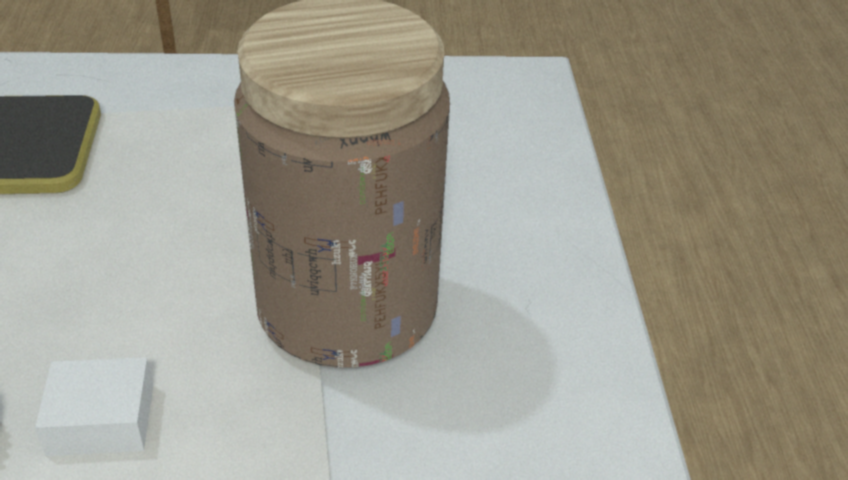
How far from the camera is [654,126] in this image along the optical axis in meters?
2.132

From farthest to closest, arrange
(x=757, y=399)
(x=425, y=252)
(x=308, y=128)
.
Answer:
(x=757, y=399) → (x=425, y=252) → (x=308, y=128)

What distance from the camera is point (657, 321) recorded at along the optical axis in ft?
5.541

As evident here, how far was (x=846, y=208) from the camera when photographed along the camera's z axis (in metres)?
1.941

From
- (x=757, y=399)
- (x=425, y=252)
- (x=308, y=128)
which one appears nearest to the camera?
(x=308, y=128)

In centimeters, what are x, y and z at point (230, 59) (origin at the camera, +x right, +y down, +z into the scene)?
(-10.3, -9.6, 52.2)

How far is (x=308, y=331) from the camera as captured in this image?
1.126ft

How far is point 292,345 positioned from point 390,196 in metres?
0.078

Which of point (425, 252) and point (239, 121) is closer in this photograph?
point (239, 121)

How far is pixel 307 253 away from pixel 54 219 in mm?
155

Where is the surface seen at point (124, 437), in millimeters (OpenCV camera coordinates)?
(-99, 65, 325)

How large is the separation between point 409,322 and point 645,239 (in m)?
1.557

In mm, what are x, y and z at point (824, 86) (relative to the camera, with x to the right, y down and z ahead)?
(928, -356, 2279)

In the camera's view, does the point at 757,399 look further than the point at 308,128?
Yes

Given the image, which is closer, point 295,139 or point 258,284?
point 295,139

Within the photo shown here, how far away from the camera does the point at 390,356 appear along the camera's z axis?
35.6 centimetres

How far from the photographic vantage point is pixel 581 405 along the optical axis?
354 mm

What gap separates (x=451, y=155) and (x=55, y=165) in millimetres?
178

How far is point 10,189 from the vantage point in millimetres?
425

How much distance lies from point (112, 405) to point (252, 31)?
131 millimetres

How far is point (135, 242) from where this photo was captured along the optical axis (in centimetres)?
40.8

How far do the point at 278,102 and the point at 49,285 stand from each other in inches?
6.15

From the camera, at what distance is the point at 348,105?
0.926ft
